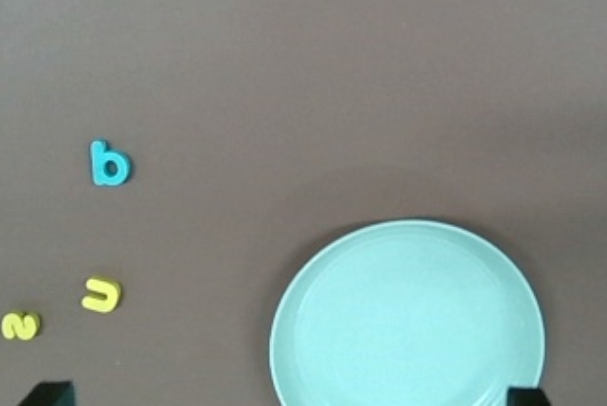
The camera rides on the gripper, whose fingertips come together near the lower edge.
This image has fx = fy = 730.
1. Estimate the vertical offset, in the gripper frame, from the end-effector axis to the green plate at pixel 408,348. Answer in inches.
Go 5.6in down.
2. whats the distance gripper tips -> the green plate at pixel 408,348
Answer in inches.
Looks like 15.7in.
